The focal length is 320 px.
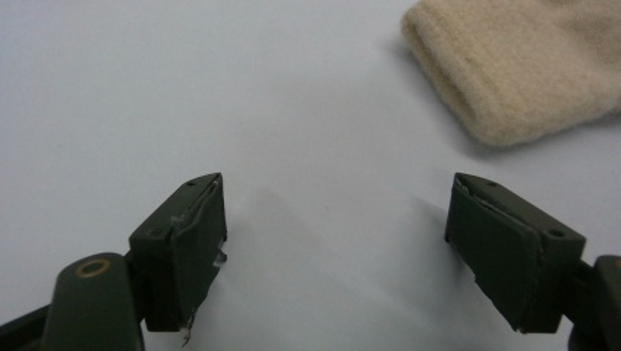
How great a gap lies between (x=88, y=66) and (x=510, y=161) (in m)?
0.182

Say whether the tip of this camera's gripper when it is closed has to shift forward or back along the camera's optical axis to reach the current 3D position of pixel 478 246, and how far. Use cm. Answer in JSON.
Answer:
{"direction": "back", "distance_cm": 3.5}

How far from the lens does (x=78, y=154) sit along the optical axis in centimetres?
11.9

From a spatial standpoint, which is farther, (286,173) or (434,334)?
(286,173)

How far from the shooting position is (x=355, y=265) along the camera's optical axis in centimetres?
10.1

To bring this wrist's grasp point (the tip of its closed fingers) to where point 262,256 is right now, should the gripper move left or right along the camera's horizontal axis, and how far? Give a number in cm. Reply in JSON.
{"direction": "left", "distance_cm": 2.4}

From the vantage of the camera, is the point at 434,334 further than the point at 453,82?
No

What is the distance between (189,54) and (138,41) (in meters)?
0.028

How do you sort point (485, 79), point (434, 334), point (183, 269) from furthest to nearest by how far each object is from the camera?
point (485, 79)
point (434, 334)
point (183, 269)

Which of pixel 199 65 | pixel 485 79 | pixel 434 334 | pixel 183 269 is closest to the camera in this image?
pixel 183 269

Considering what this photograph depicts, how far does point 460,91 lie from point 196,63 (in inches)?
4.38

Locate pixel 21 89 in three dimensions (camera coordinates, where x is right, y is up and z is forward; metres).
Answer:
(-0.122, 0.037, 0.134)

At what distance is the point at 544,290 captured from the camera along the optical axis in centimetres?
6.2

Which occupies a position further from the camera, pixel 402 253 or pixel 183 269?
pixel 402 253

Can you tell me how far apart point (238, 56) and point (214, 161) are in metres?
0.056

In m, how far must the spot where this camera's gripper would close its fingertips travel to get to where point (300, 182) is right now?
0.014

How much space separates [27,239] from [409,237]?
0.126 m

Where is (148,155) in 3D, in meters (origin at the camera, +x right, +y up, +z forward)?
(-0.060, 0.008, 0.119)

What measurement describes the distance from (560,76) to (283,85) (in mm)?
105

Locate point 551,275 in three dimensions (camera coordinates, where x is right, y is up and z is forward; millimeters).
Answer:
(47, -19, 61)

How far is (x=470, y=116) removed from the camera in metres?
0.118

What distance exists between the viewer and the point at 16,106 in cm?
13.0

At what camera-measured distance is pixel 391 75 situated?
0.140 meters

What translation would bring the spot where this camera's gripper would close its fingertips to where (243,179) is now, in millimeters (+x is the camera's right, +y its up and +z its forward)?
(-33, 7, 2)

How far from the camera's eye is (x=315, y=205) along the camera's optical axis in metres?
0.110

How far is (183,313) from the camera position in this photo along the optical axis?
65 millimetres

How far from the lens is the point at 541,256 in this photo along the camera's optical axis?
0.060 metres
